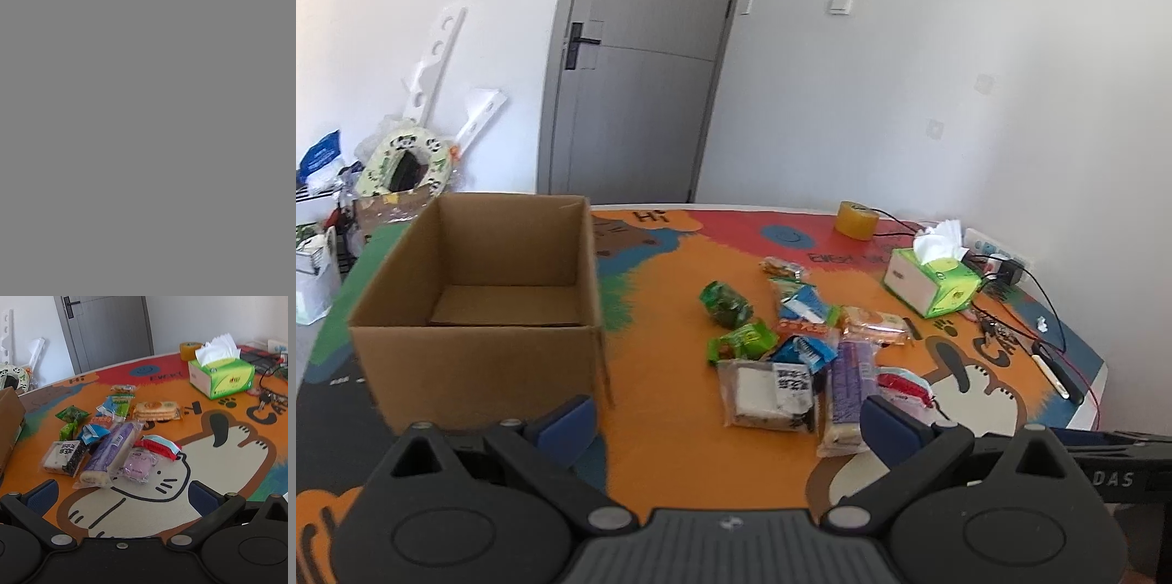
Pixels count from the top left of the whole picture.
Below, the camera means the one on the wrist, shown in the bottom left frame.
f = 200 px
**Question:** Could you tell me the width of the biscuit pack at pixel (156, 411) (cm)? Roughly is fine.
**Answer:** 4 cm.

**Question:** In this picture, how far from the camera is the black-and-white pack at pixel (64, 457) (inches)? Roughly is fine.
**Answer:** 11 in.

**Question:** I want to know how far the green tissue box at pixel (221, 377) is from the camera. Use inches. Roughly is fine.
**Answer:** 14 in.

